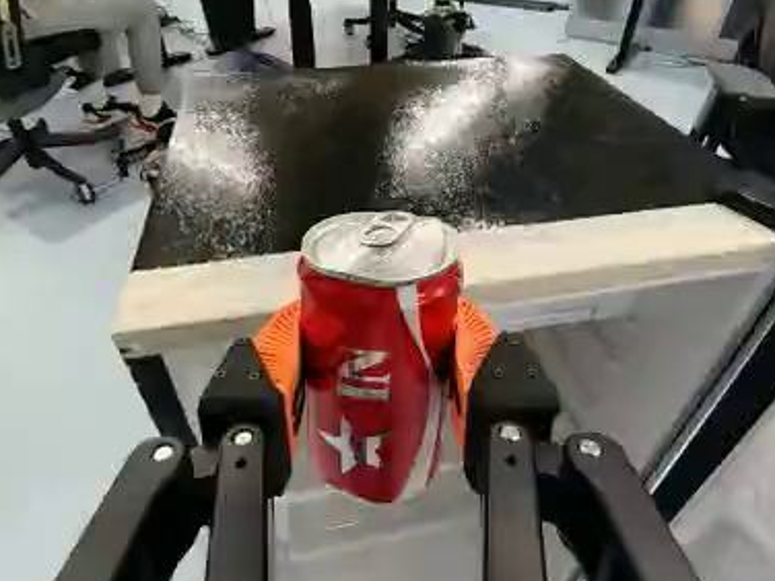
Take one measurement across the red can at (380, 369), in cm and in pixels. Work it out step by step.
True size ≈ 10.6 cm
Edges: (380, 213), (380, 501)
Apparent size = 501 − 213 = 288 px
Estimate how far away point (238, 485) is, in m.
0.11
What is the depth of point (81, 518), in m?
0.93
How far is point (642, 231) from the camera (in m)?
0.33
